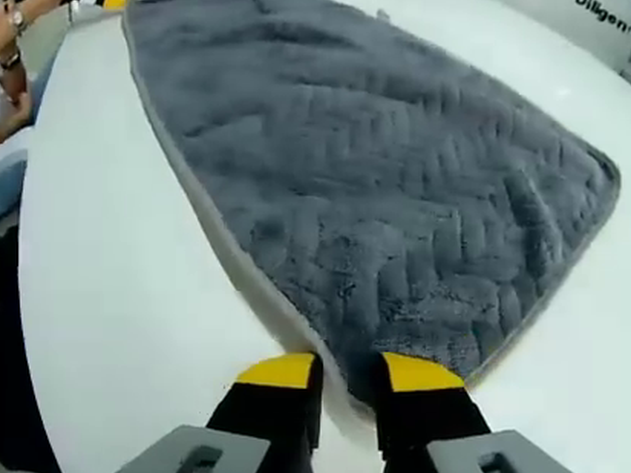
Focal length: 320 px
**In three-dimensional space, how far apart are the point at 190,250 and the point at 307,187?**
6.8 centimetres.

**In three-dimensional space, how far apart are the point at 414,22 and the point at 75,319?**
51.3 centimetres.

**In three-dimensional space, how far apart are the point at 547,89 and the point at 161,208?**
44.6 centimetres.

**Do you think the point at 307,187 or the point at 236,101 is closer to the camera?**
The point at 307,187.

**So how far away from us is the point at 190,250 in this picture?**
15.0 centimetres.

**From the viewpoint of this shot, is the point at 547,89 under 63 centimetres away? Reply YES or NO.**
YES.

